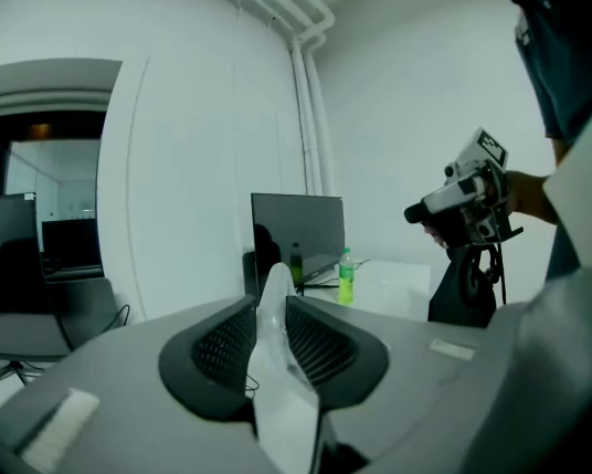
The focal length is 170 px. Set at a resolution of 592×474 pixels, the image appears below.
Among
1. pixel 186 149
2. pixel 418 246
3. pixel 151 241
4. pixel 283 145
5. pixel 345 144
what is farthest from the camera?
pixel 345 144

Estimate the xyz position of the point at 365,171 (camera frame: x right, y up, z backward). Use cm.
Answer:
(51.3, 46.4, -113.2)

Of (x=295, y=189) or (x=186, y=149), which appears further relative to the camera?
(x=295, y=189)

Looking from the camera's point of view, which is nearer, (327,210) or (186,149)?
(186,149)

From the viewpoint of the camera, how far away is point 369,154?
108.6 centimetres

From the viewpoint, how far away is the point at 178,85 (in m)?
0.424

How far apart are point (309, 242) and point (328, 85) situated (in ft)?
4.587

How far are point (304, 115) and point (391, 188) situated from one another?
0.810 m

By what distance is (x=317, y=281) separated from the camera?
0.966 meters

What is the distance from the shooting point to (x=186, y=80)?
44.2cm

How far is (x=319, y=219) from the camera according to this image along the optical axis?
31.28 inches

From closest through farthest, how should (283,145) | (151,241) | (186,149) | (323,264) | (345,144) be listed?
(151,241)
(186,149)
(323,264)
(283,145)
(345,144)

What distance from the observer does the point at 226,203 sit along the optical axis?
0.667m

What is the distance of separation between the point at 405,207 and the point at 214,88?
132.2 centimetres

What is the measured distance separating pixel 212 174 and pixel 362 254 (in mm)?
1145

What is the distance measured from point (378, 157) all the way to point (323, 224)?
0.716 meters

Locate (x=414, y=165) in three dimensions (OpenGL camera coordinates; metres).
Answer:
(0.797, 0.448, -0.937)

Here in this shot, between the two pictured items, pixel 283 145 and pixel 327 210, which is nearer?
pixel 327 210

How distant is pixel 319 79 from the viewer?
3.726 feet

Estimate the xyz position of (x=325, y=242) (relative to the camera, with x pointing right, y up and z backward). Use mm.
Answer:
(146, -28, -837)

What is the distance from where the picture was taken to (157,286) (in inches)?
18.07

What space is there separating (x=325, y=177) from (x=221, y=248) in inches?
35.92

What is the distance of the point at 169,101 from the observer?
0.415 metres
